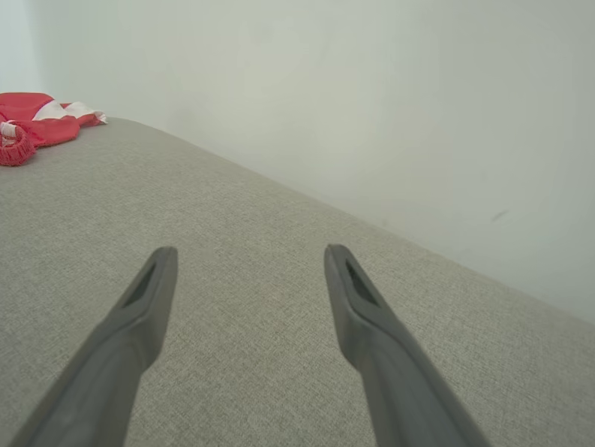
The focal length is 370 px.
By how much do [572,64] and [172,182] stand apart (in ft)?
1.30

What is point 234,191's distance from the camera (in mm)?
364

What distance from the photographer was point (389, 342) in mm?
77

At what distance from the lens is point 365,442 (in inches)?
6.54

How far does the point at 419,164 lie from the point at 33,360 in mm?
440

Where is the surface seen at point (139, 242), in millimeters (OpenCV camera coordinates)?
(-117, 13, 262)

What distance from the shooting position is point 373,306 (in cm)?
8.7

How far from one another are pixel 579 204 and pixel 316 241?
29.0 centimetres

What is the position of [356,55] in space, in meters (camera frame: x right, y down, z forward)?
(0.072, -0.208, 0.472)

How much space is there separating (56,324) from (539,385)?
279 millimetres

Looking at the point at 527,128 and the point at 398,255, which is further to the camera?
the point at 527,128

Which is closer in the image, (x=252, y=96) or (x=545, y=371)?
(x=545, y=371)

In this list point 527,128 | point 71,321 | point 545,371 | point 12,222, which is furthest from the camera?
point 527,128

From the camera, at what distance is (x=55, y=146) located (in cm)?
39.9

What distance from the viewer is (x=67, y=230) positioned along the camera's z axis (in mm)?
263

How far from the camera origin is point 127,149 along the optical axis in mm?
420

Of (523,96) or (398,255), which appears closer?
(398,255)

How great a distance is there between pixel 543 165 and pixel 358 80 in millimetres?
229

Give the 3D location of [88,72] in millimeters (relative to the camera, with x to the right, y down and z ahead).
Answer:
(-470, -342, 797)

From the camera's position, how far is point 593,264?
16.02 inches

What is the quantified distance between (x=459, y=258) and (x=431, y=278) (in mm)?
212

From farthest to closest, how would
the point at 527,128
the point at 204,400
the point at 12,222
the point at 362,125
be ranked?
the point at 362,125 → the point at 527,128 → the point at 12,222 → the point at 204,400

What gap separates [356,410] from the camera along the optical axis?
0.587ft
